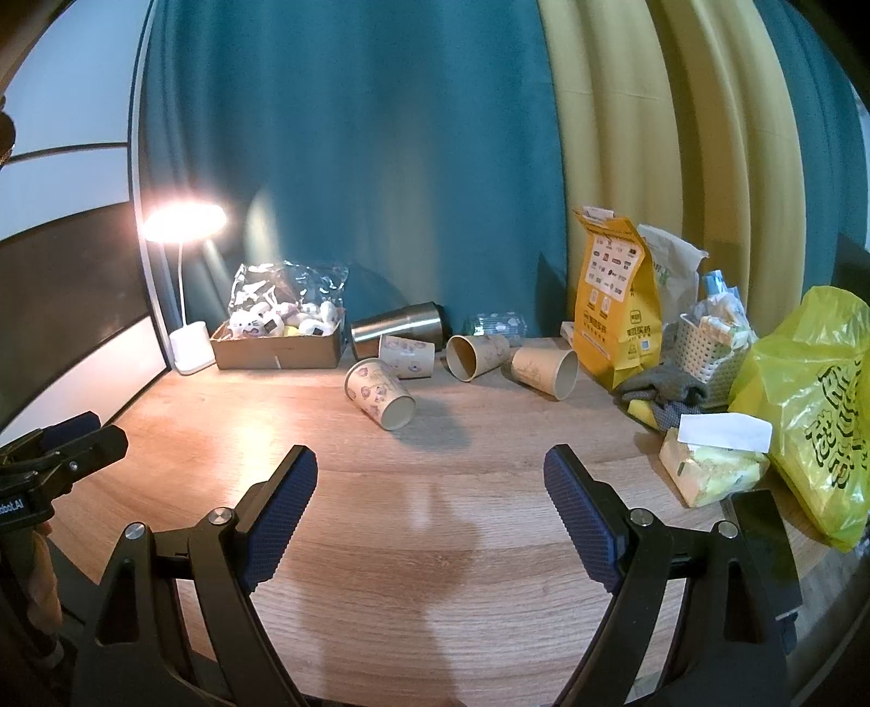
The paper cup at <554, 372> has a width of 59 mm.
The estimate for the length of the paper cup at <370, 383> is 103 mm.
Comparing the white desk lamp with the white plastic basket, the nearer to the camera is the white plastic basket.
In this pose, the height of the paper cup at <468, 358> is 62 mm.
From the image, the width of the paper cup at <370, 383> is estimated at 58 mm.
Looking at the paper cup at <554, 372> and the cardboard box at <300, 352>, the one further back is the cardboard box.
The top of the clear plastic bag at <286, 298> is 161 mm above the table.
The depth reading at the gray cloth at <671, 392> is 331 mm.
